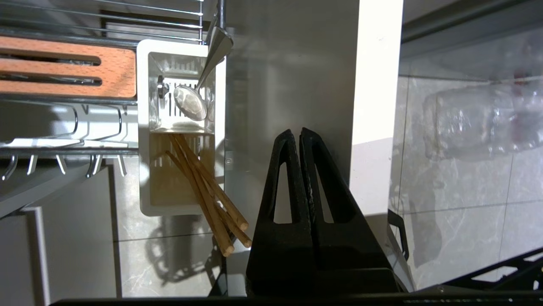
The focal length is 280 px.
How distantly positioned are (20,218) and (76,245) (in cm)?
16.8

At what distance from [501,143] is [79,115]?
1443mm

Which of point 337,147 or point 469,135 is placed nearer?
point 337,147

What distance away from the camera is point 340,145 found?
4.56 inches

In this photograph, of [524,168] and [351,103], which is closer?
[351,103]

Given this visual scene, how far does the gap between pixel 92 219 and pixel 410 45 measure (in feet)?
2.813

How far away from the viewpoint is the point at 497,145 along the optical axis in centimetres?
110.7

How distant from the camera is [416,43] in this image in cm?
66.7

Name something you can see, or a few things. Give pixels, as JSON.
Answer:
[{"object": "silver utensil", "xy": [190, 102]}, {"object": "white utensil cup", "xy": [144, 127]}]

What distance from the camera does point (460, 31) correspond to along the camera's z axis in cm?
55.9

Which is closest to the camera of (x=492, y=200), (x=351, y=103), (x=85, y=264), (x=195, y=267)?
(x=351, y=103)

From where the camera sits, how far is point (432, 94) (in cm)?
104.3

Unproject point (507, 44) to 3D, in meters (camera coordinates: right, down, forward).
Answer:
(0.503, -0.242, 0.575)

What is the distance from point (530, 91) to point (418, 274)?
2.863 feet

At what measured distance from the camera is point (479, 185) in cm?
122.2

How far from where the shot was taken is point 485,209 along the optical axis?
126.3 centimetres

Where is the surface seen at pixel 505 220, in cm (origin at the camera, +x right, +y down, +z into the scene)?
(114.4, 29.8, 131.7)

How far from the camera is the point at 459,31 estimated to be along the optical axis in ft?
1.846
